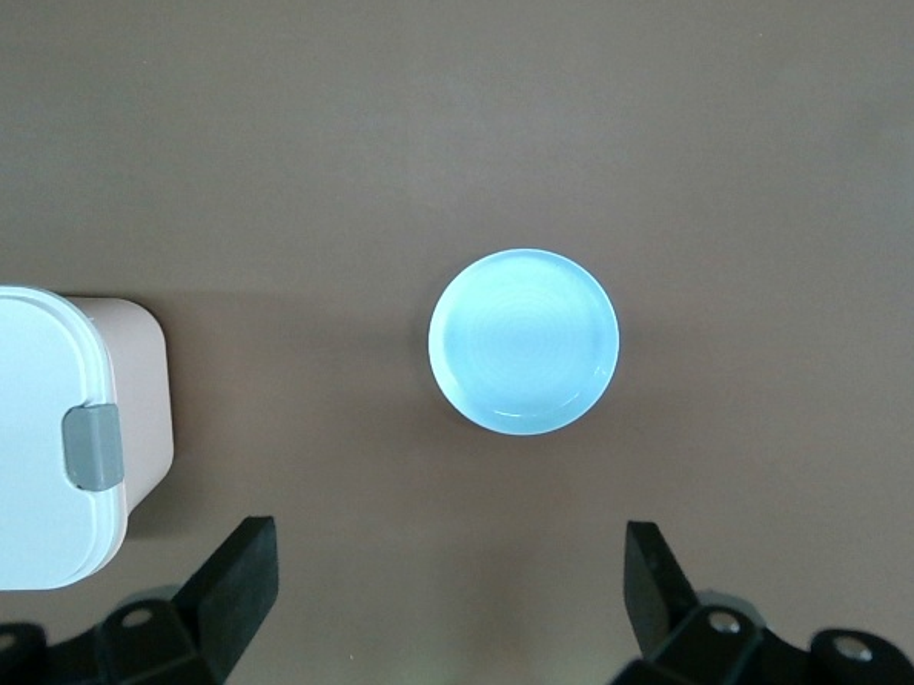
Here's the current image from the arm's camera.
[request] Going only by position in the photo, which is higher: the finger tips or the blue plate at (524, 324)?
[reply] The blue plate at (524, 324).
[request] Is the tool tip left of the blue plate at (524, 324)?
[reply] Yes.
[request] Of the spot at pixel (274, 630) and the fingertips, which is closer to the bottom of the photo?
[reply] The spot at pixel (274, 630).
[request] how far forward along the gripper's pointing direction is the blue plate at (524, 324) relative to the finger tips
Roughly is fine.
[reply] Approximately 426mm.
